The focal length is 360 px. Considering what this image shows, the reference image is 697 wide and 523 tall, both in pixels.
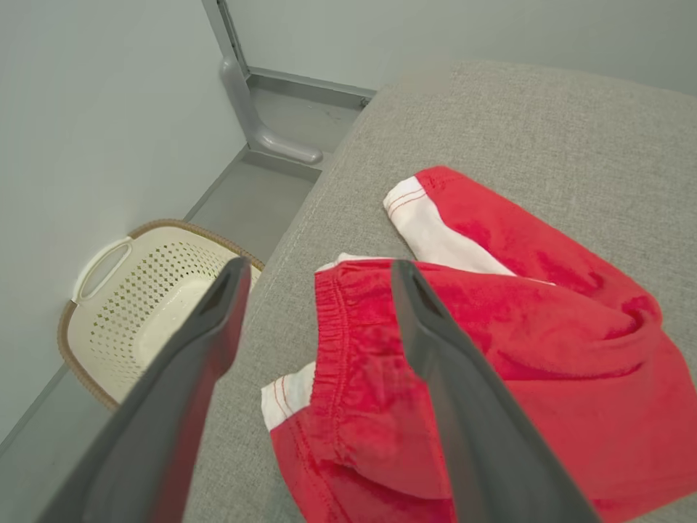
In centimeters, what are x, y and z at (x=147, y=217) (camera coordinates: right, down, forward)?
(-34.2, -7.5, 56.5)

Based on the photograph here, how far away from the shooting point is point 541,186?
26.0 centimetres

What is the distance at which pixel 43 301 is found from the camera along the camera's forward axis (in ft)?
1.49

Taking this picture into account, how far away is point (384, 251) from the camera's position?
252 mm

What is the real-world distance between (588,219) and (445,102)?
0.16 m

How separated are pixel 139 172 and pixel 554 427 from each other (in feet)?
1.91

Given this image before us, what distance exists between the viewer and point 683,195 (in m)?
0.24

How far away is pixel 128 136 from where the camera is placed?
0.47m

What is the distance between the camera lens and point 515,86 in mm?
323

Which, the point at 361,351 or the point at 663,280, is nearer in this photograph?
the point at 361,351

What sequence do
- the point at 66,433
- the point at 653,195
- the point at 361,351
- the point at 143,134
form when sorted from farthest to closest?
the point at 66,433 > the point at 143,134 > the point at 653,195 > the point at 361,351

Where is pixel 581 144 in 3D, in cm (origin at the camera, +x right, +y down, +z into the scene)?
(17.3, -8.7, 27.6)

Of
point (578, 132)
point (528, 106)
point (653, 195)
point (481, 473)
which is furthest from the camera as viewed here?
point (528, 106)

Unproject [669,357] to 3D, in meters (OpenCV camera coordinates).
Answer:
(0.158, 0.047, 0.187)

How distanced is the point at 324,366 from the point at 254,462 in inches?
3.01

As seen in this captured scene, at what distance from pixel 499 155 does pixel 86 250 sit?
0.55 m

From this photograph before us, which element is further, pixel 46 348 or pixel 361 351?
pixel 46 348

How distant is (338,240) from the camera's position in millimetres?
267

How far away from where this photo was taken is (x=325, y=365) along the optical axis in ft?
0.59

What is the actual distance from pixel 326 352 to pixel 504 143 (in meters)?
0.22

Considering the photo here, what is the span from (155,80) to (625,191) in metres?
0.56

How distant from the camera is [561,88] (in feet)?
1.04

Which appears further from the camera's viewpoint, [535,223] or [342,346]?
[535,223]
